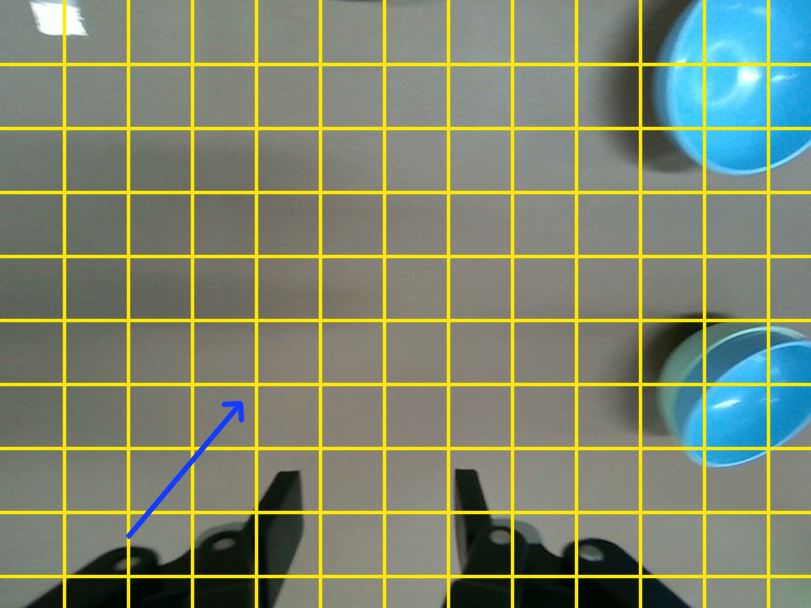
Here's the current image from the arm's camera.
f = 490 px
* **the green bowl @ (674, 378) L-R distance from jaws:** 23.4 cm to the right
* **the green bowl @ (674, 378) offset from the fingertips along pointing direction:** 24.8 cm
